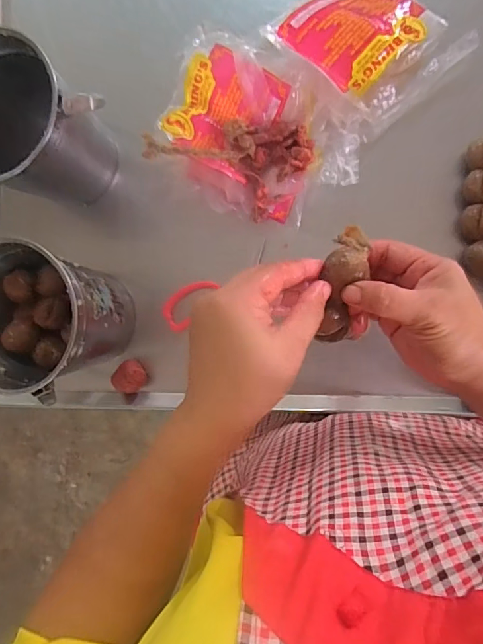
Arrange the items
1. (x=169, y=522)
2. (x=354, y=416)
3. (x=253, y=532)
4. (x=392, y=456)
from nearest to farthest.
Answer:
(x=253, y=532) < (x=169, y=522) < (x=392, y=456) < (x=354, y=416)

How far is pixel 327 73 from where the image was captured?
40.6 centimetres

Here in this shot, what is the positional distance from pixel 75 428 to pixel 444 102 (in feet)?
4.456

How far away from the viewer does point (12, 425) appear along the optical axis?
137.8 cm

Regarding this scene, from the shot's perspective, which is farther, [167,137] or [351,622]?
[167,137]

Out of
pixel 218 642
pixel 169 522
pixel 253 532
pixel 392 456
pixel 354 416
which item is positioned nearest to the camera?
pixel 218 642

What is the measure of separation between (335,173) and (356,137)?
5.0cm

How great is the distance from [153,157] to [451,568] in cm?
42.0

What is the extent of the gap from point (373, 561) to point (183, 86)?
1.465 ft

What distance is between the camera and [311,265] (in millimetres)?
277

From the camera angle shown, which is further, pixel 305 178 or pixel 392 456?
pixel 305 178

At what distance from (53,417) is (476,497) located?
137.9 centimetres

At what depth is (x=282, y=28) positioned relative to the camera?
0.397 meters

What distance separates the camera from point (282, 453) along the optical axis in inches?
13.69

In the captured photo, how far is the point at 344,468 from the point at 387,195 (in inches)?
11.59

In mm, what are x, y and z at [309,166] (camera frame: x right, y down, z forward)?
(71, -160, 428)

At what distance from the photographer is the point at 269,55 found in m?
0.408

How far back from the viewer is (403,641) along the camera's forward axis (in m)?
0.165

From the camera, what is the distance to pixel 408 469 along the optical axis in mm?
267

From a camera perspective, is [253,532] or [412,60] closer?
[253,532]

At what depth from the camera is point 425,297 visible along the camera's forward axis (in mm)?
257

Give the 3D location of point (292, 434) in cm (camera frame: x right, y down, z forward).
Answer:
(4.7, 10.4, 38.4)

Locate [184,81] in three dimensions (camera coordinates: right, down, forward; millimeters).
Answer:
(-59, -249, 431)
